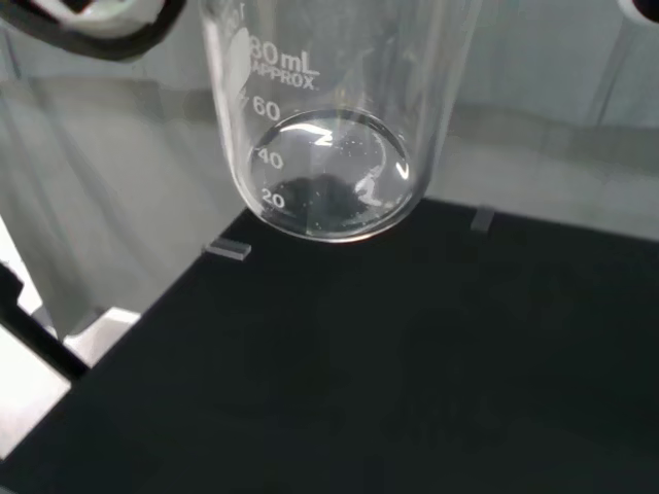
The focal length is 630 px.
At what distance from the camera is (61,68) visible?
3.765ft

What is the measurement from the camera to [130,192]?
50.95 inches

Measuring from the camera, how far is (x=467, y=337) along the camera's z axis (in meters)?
0.52

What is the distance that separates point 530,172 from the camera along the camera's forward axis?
1.00m

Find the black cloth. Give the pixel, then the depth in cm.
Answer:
(391, 372), 48.7 cm

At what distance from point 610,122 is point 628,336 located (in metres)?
0.51

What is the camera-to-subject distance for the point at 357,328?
525 millimetres

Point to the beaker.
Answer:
[335, 124]

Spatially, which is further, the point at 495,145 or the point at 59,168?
the point at 59,168

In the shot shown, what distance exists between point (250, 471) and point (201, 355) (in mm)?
117

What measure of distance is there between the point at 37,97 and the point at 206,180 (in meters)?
0.35

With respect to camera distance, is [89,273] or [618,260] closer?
[618,260]

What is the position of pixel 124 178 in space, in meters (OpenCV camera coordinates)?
(-0.419, -0.140, 1.271)

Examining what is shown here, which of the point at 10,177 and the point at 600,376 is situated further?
the point at 10,177

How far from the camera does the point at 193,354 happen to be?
1.661 ft

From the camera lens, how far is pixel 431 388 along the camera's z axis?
474mm

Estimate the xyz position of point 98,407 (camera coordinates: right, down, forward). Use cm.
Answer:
(-17.2, 11.7, 46.6)

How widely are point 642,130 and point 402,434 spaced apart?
686mm

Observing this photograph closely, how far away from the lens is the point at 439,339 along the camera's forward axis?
1.689ft
